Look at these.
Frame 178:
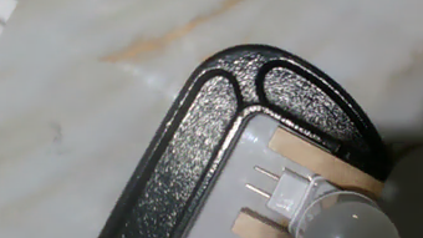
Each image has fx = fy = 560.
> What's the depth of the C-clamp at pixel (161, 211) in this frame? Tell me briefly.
It's about 36 centimeters away.
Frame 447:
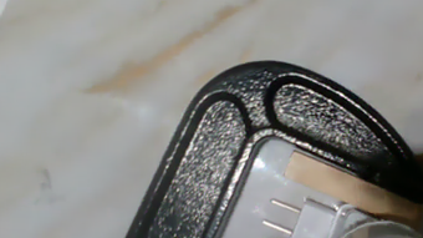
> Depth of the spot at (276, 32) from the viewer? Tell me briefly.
It's roughly 32 centimeters from the lens.
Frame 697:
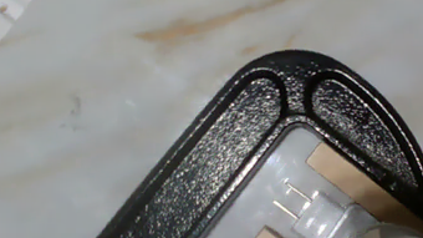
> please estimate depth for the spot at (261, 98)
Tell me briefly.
It's 32 centimeters away.
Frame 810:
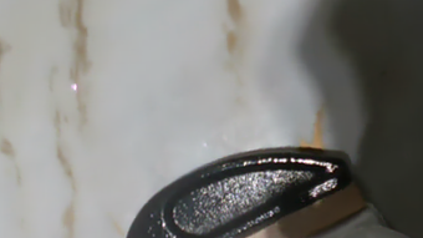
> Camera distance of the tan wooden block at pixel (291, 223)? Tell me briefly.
It's roughly 30 centimeters from the lens.
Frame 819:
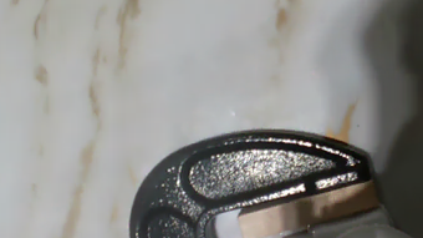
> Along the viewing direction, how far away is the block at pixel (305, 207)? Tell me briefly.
Close to 30 centimeters.
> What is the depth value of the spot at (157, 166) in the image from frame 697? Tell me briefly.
Roughly 33 centimeters from the viewpoint.
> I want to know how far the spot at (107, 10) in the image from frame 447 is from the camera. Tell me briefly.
34 centimeters, roughly.
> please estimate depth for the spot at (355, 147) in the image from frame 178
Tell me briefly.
Close to 34 centimeters.
